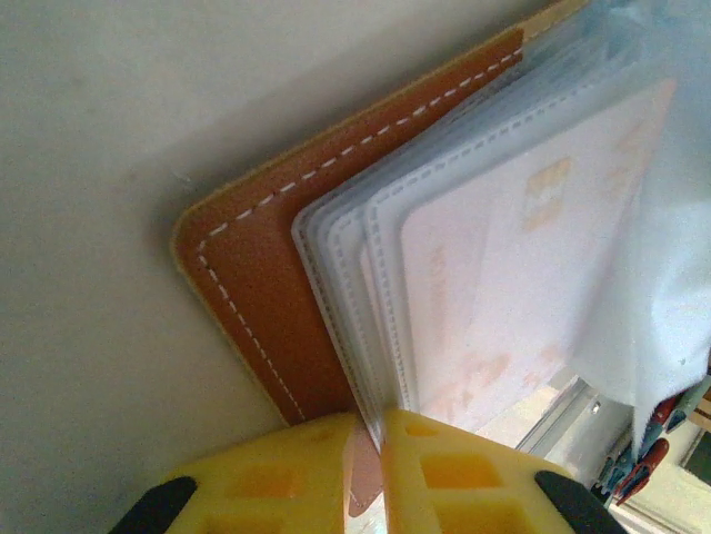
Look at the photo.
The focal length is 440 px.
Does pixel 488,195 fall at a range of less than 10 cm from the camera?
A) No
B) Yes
B
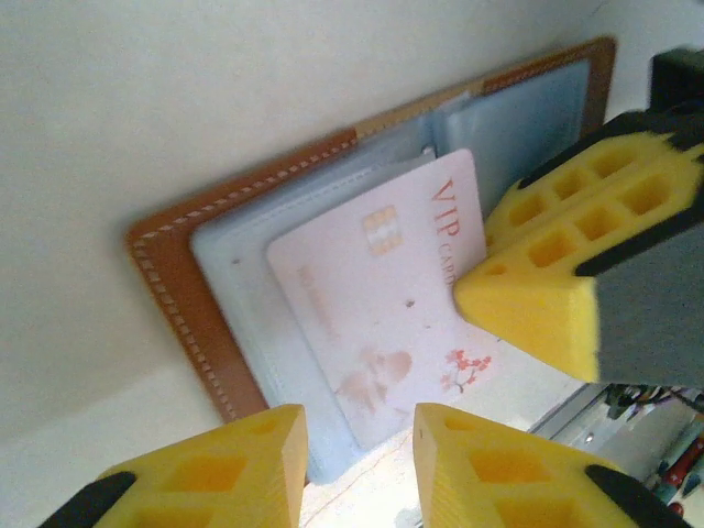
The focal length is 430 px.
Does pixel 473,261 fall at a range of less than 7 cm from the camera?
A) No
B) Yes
A
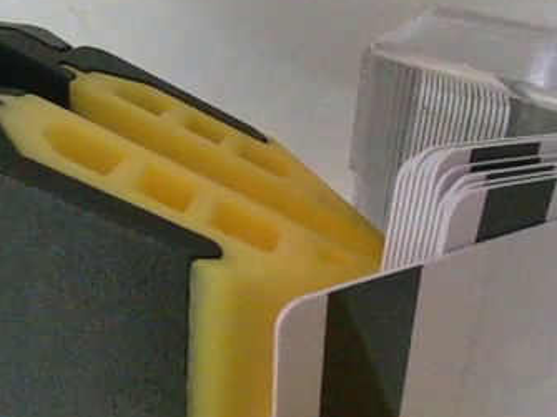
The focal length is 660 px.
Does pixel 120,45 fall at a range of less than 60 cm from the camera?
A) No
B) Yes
B
